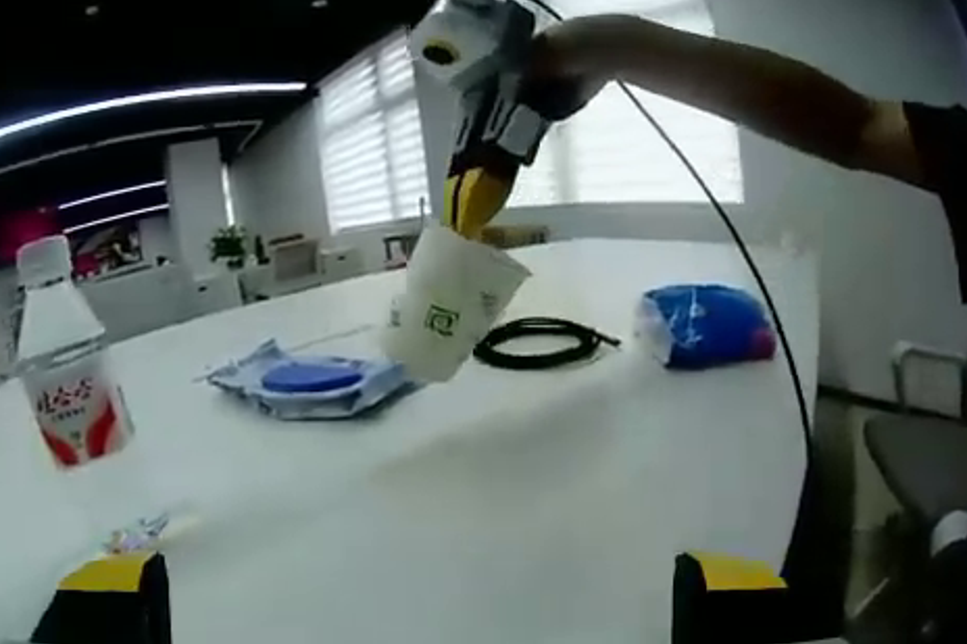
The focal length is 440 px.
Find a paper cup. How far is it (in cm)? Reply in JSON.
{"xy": [461, 286], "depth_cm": 22.9}
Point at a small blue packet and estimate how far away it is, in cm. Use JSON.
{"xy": [294, 388], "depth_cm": 38.1}
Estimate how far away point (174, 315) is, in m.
1.170
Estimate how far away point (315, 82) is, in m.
4.378
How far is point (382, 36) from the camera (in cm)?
341.9
